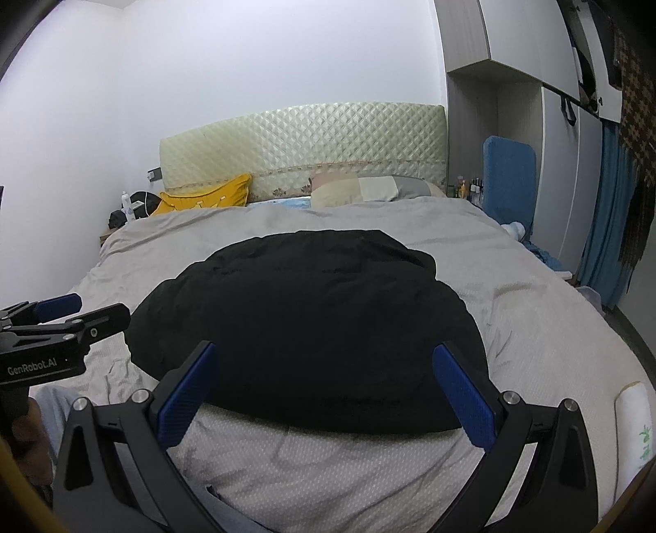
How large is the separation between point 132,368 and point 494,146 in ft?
4.696

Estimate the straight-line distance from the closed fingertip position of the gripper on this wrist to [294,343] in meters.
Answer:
0.136

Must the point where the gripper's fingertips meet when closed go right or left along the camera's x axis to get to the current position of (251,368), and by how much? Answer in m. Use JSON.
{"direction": "left", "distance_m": 0.080}

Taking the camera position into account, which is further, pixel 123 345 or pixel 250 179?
pixel 250 179

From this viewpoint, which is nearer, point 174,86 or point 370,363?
point 370,363

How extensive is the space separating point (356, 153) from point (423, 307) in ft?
3.867

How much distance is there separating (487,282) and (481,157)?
119.9 centimetres

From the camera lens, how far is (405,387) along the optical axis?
0.742 ft

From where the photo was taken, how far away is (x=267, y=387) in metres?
0.240

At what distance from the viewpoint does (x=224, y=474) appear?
214 mm

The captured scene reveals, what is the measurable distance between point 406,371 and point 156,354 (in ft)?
1.030

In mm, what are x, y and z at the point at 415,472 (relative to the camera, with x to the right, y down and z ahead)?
(102, 230, 205)

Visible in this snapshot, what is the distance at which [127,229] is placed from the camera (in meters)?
0.966

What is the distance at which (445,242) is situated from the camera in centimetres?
69.6

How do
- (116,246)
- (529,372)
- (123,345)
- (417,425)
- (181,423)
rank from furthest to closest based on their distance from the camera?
(116,246)
(123,345)
(529,372)
(417,425)
(181,423)

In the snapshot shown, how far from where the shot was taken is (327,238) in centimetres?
41.2

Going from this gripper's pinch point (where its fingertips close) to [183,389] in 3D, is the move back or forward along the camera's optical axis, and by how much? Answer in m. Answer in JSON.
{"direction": "back", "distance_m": 0.056}

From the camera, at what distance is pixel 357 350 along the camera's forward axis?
9.80 inches

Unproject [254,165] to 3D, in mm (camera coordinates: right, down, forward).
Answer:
(-401, -594, 1291)

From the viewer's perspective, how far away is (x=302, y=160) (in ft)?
4.221

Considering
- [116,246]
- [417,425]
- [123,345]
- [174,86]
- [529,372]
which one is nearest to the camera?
[417,425]

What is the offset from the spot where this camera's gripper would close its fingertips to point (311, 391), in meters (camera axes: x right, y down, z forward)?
(-0.015, 0.085, 0.104)

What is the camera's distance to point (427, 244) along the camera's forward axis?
69.0 cm

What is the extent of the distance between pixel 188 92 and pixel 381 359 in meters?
1.750

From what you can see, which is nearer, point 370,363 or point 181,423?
point 181,423

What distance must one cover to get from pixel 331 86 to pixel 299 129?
1.082 feet

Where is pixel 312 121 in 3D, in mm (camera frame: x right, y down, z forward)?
(-70, -802, 1187)
